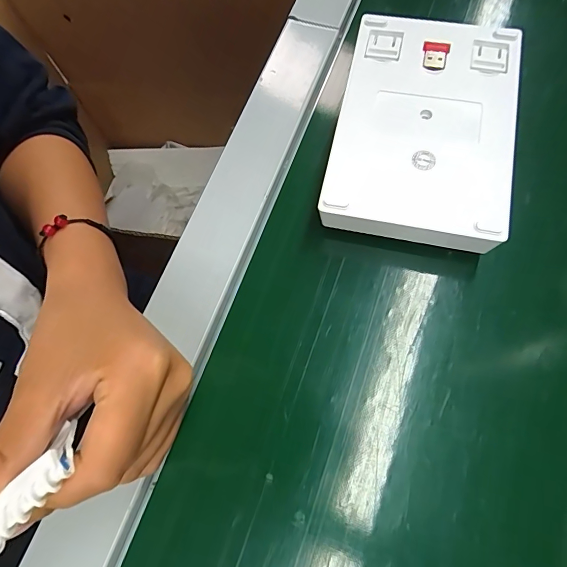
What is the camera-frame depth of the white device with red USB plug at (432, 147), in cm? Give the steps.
Edges: (434, 20), (411, 241)
Real size across the view ~ 12.8 cm
Size in the image = sqrt((434 - 411)**2 + (241 - 20)**2) = 222 px
Focal length ~ 410 px
Depth = focal length * real size / size in the image = 410 * 12.8 / 222 = 23.6 cm
